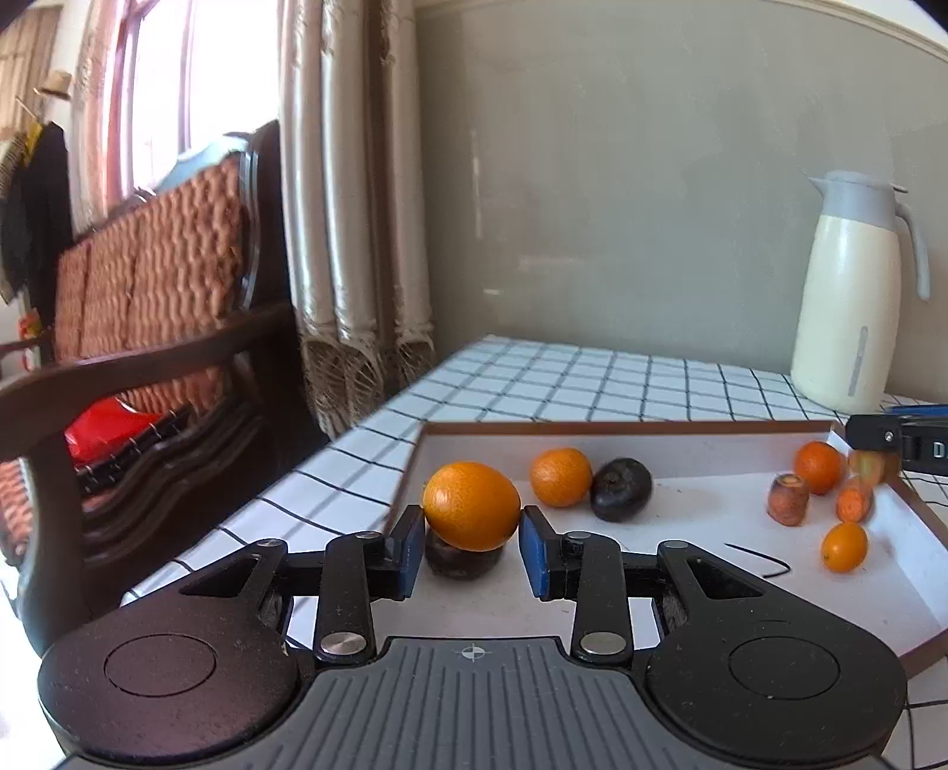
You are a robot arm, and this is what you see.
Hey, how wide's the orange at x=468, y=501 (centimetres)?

About 3.3 centimetres.

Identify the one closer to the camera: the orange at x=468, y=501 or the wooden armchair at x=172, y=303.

The closer one is the orange.

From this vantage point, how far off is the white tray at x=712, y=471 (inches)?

I'd estimate 11.7 inches.

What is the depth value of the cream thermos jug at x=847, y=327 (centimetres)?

About 34.8 centimetres.

